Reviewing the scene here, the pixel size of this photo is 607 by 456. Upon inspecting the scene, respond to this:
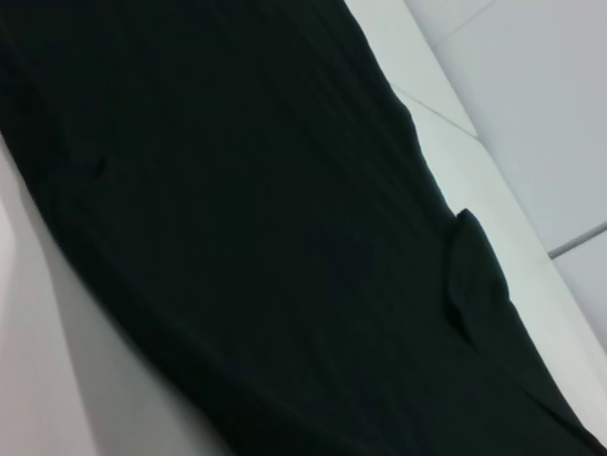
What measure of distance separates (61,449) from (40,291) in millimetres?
56

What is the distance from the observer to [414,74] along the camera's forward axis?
0.908 metres

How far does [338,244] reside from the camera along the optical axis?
433mm

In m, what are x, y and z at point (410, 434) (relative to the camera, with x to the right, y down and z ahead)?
(0.059, 0.115, 0.375)

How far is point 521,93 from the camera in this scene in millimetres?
1018

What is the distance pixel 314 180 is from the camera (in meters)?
0.458

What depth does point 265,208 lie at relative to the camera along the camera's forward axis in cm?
38.6

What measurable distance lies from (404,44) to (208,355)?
780 mm

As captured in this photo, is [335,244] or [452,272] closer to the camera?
[335,244]

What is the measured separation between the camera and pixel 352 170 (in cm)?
51.7

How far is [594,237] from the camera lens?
0.945 metres

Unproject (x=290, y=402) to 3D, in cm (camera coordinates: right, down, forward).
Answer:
(-0.6, 7.9, 30.5)

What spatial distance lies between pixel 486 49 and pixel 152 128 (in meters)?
0.828

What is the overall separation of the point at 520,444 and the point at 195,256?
30.5cm

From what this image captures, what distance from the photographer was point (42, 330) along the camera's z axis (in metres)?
0.225

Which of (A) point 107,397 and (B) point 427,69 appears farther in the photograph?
(B) point 427,69
